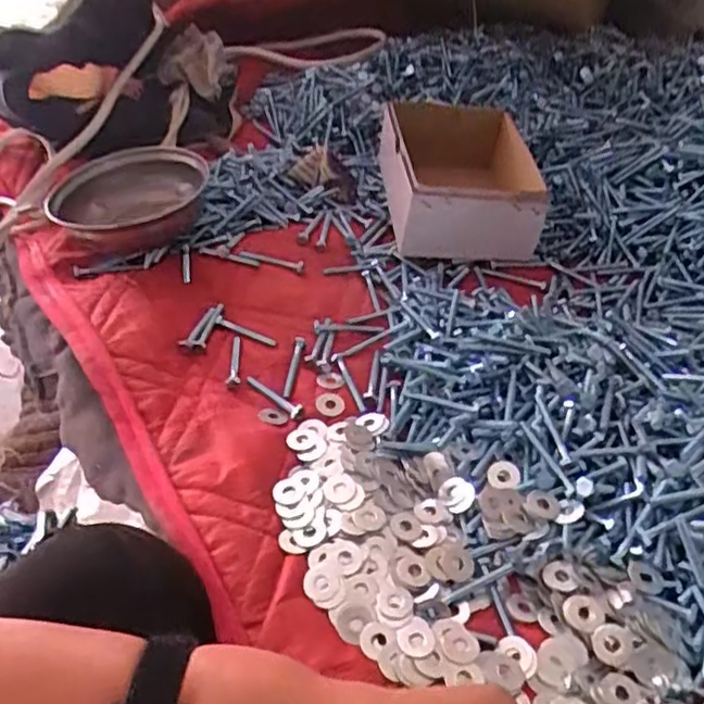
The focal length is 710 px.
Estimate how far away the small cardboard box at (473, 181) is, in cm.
70.9
